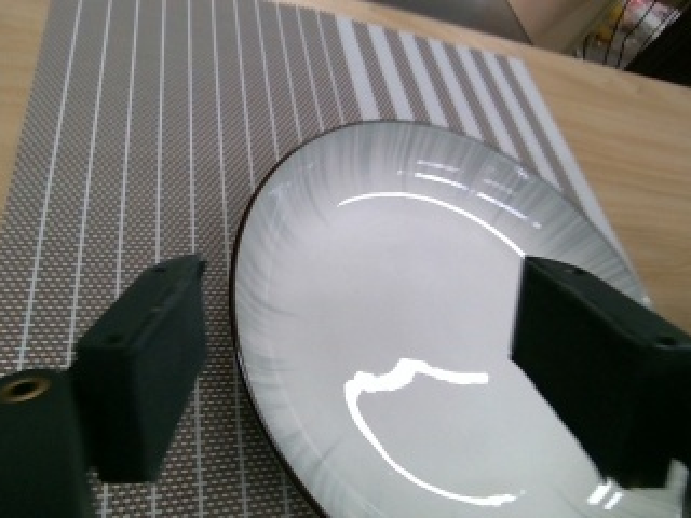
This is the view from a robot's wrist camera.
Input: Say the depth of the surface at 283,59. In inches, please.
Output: roughly 9.8 inches
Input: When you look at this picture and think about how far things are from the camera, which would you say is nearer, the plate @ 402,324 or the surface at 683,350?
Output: the surface at 683,350
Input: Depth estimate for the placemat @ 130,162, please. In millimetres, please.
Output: roughly 181 millimetres
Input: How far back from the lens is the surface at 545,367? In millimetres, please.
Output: roughly 95 millimetres
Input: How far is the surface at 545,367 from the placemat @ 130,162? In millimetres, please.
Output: roughly 163 millimetres
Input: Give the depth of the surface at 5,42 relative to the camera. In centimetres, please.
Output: roughly 18.7 centimetres
